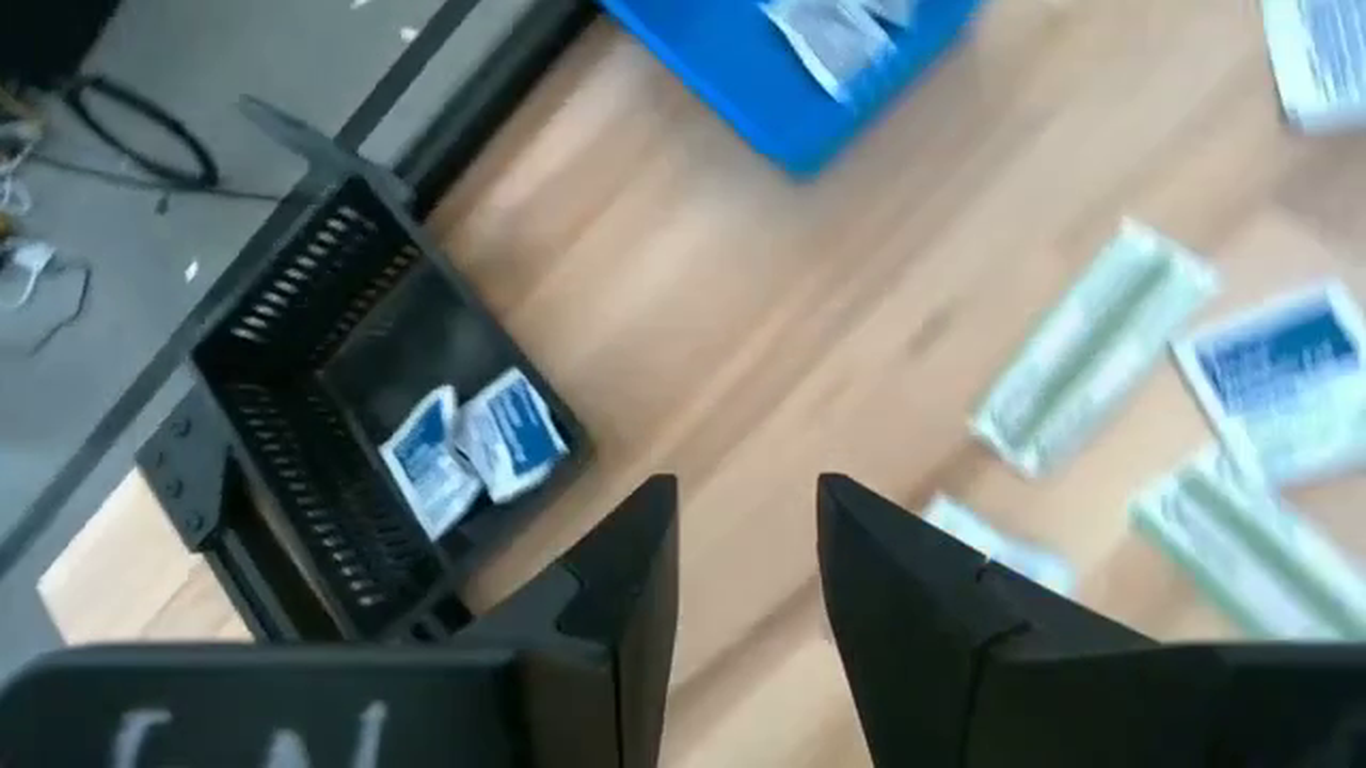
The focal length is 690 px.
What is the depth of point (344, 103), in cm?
146.2
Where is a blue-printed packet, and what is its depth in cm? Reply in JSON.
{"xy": [1273, 370], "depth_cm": 21.4}
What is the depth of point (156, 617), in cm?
32.9
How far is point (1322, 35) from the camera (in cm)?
22.4
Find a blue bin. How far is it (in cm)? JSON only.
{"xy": [713, 39], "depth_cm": 28.3}
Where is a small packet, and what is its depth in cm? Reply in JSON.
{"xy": [434, 476], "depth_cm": 28.8}
